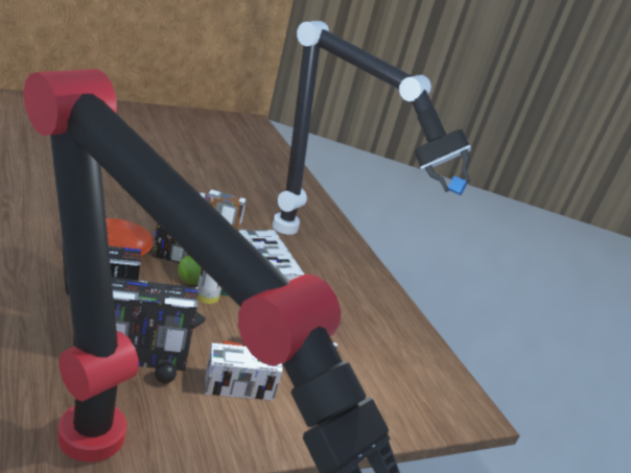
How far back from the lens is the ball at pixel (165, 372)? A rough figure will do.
1.17 m
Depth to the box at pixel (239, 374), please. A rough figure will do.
1.18 m
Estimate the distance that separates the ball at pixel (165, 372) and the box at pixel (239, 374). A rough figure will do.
0.13 m
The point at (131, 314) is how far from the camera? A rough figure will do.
1.15 m
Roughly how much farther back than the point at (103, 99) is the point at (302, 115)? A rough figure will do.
0.82 m
